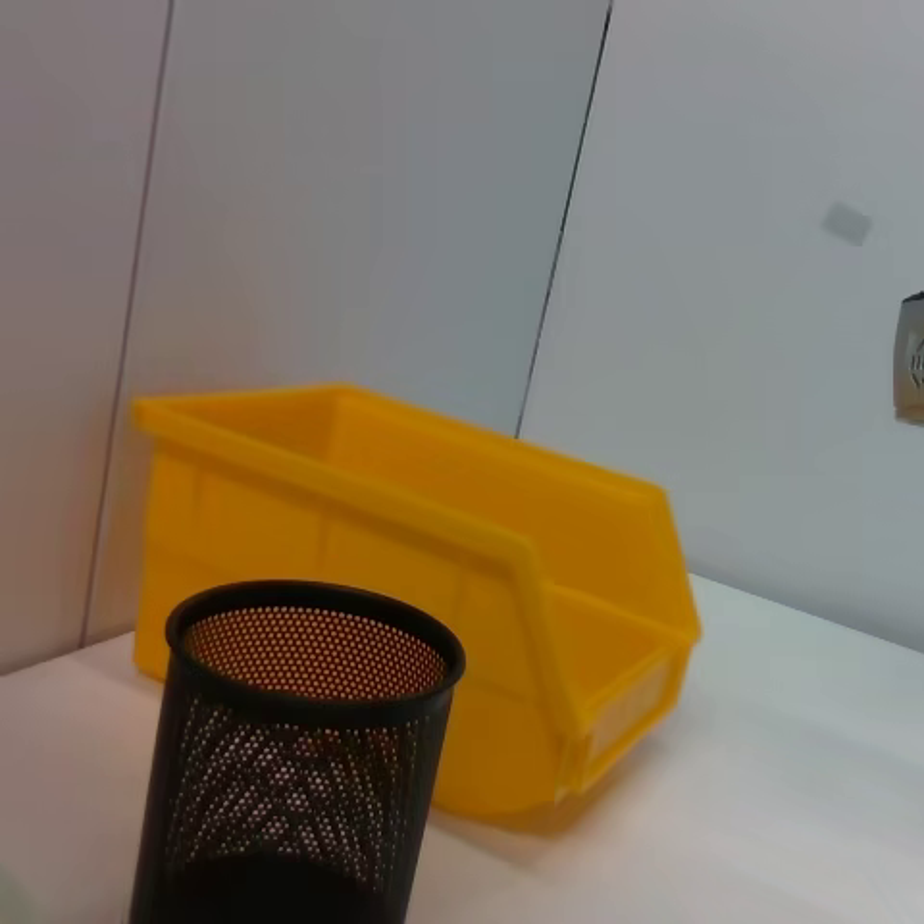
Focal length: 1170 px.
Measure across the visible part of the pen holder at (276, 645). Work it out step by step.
Actual size ≈ 7.4 cm
Edges: (156, 744), (433, 780)
Size in the image = √((433 - 156)² + (780 - 744)²) = 279 px
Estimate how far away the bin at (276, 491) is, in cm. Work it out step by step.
Actual size ≈ 23.5 cm
Edges: (146, 515), (679, 689)
Size in the image = √((679 - 146)² + (689 - 515)²) = 561 px
Depth = focal length · actual size / size in the image = 1170 · 23.5 / 561 = 49.0 cm
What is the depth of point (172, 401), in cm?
48.0
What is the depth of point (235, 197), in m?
0.522
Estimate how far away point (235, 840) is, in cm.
31.0
